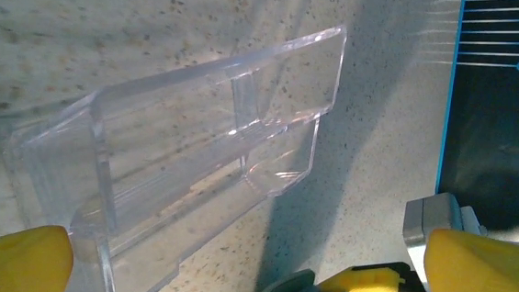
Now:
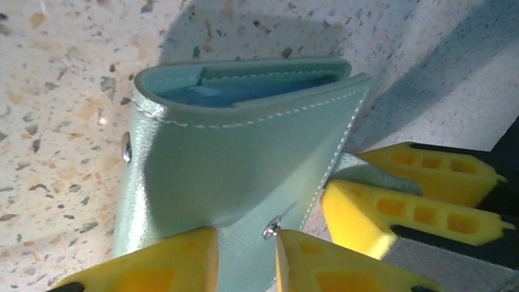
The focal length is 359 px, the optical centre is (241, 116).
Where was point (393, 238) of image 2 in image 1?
out of view
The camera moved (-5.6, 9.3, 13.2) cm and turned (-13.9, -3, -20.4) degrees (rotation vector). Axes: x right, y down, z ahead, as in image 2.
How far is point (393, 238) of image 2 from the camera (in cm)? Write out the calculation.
Same point in image 1: out of view, so can't triangulate
Estimated depth ≈ 12.1 cm
